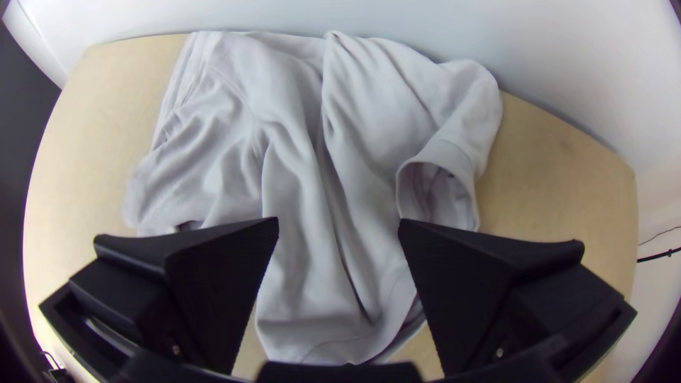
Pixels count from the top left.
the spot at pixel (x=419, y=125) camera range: 18.0 centimeters
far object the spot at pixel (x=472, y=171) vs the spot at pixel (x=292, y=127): the spot at pixel (x=292, y=127)
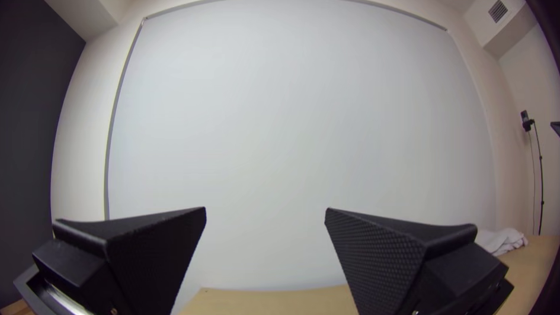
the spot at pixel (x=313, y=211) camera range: 58.6 centimeters
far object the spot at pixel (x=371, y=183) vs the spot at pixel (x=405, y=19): the spot at pixel (x=405, y=19)
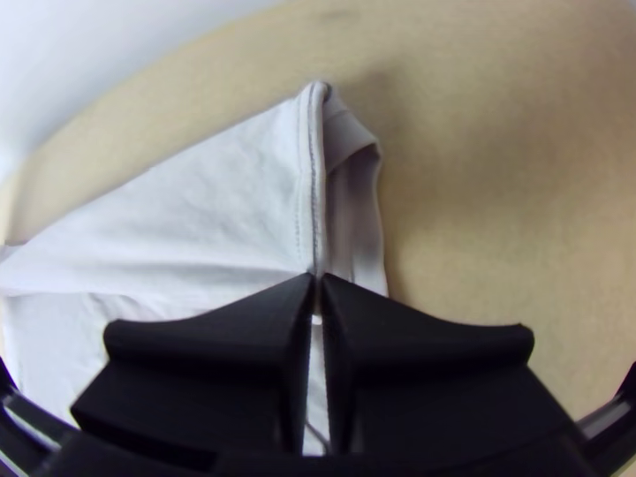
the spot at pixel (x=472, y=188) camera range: 13.6 centimeters
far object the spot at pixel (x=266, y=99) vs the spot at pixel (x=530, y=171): the spot at pixel (x=266, y=99)
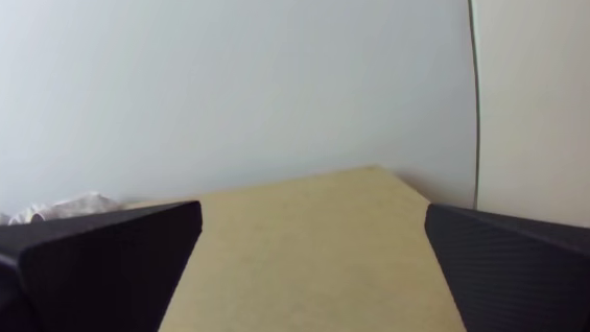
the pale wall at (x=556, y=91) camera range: 71.6 centimeters
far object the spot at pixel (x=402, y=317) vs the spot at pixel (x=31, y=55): the spot at pixel (x=31, y=55)
